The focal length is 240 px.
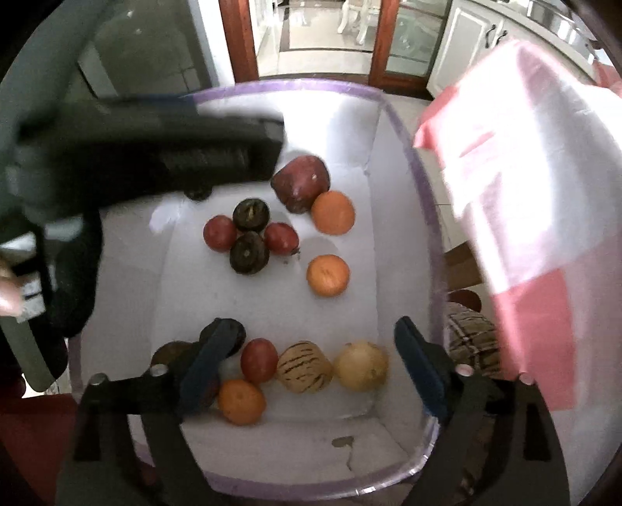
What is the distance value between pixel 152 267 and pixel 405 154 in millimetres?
274

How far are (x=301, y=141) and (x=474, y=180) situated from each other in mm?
227

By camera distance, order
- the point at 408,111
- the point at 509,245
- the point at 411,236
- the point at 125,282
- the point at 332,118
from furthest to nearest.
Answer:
the point at 408,111, the point at 332,118, the point at 125,282, the point at 411,236, the point at 509,245

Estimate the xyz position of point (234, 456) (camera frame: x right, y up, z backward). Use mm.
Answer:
(-54, -136, -115)

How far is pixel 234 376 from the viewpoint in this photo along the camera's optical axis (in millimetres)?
196

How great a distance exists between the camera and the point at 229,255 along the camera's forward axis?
222 mm

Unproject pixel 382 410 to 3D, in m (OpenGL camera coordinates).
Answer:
(0.059, -0.128, -0.167)

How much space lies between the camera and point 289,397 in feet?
0.638

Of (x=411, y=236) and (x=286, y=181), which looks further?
(x=286, y=181)

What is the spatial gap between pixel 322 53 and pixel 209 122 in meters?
1.676

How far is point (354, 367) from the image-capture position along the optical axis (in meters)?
0.171

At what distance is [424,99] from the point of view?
3.559ft

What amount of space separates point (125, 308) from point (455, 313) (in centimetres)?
51.0

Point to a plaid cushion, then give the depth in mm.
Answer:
(470, 339), 281 mm

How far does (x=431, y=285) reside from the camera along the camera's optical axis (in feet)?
0.399

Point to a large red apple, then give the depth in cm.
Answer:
(301,183), 22.9 cm

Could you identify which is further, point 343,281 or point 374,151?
point 374,151

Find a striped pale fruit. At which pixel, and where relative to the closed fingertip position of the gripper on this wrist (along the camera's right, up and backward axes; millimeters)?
[304, 367], offset (-7, -47, -40)

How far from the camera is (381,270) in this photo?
8.71 inches

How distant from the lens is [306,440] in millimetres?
147
